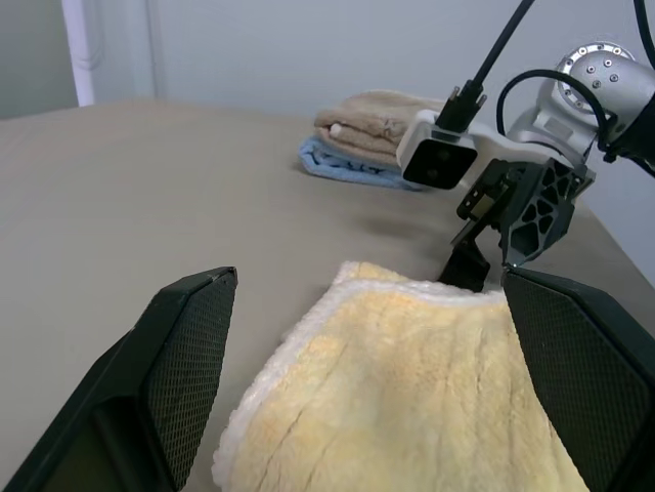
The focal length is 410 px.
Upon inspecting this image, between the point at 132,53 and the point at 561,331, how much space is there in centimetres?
96.1

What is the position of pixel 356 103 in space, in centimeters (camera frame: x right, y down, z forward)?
(2.9, -15.2, 42.1)

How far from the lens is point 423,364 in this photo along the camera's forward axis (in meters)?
0.177

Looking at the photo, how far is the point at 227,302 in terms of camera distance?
0.317 ft

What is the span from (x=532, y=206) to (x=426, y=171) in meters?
0.083

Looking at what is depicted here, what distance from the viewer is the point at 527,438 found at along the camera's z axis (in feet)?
0.474

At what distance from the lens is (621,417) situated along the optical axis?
0.201 feet

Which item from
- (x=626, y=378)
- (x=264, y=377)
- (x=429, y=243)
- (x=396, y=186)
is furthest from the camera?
(x=396, y=186)

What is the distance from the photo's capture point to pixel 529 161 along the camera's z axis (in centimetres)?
26.4

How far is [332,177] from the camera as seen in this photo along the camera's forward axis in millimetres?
434

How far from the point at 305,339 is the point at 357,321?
0.029 meters

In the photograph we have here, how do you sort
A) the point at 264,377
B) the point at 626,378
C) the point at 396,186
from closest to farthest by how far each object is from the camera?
1. the point at 626,378
2. the point at 264,377
3. the point at 396,186

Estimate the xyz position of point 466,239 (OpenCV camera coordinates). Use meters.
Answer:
(0.094, -0.006, 0.277)

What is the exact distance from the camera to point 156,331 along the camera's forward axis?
0.219 feet

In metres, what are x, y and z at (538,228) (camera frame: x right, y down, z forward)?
(0.113, -0.011, 0.216)

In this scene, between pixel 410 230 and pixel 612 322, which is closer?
pixel 612 322

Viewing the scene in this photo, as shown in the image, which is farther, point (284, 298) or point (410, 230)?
point (410, 230)

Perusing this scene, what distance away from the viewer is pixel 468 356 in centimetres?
17.9

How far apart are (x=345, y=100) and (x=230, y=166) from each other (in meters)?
0.144

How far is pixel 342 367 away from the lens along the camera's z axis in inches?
6.83

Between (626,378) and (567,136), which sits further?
(567,136)

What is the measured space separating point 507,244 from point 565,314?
14.5cm
